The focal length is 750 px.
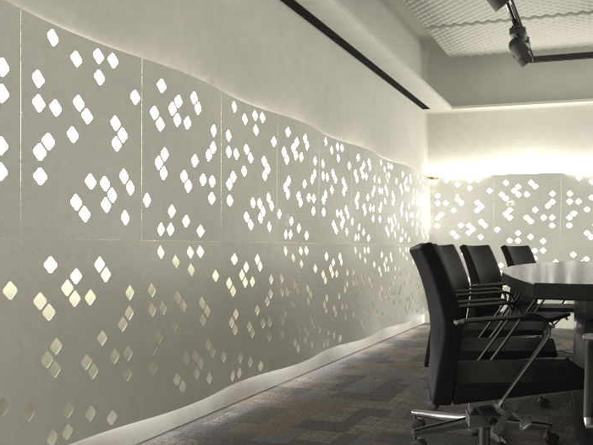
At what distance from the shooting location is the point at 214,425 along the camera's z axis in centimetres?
307

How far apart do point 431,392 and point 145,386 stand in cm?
112

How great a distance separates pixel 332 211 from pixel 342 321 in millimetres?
734

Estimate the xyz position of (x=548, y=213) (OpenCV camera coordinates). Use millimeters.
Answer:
(2276, -80, 6710)

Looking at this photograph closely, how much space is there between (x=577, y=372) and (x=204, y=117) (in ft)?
5.86

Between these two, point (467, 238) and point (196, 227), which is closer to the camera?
point (196, 227)

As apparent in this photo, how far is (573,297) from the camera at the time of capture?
1805 mm

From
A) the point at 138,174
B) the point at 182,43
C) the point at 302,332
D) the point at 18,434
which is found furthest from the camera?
the point at 302,332

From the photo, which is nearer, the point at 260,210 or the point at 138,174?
the point at 138,174

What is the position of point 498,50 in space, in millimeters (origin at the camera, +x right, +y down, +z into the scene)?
(1800, -1529, 6701)

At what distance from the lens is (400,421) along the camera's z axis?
10.3 feet

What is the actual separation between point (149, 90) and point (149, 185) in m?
0.34

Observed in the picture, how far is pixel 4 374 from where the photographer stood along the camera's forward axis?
2.10 metres

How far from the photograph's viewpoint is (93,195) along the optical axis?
245 centimetres

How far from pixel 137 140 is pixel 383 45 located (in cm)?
257

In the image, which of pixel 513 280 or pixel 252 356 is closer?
pixel 513 280

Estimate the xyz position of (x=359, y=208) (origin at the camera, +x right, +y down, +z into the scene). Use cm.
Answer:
(43, -9, 512)

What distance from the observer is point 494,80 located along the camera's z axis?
708cm

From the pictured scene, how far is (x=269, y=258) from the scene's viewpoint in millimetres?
3708

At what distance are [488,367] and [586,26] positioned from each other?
15.0ft

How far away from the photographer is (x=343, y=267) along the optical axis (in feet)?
15.6

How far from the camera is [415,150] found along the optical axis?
269 inches

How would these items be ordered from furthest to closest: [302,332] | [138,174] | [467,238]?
[467,238] > [302,332] > [138,174]
